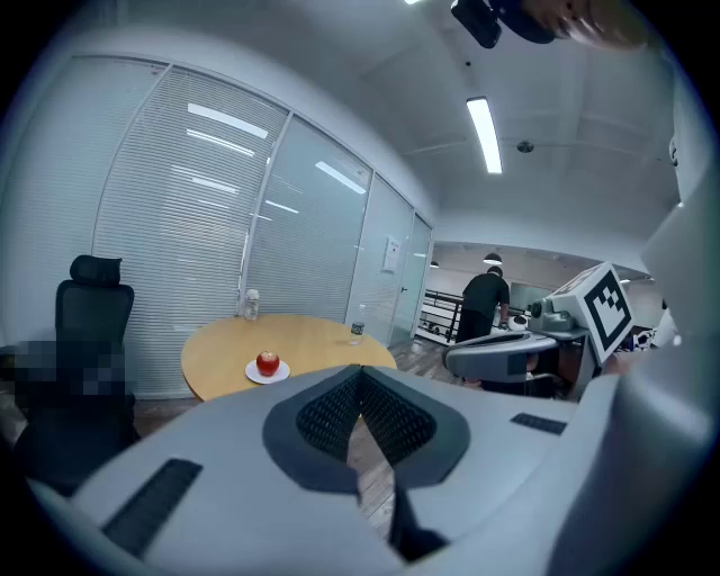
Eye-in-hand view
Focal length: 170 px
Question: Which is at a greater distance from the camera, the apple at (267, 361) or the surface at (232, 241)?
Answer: The surface at (232, 241).

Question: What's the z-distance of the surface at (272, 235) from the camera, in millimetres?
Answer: 1142 mm.

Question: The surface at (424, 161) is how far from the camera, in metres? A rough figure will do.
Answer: 2.67 m.

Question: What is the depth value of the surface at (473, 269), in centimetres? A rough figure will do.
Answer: 450 cm.

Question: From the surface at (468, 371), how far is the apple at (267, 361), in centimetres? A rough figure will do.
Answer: 55 cm.

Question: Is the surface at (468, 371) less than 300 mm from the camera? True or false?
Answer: True.

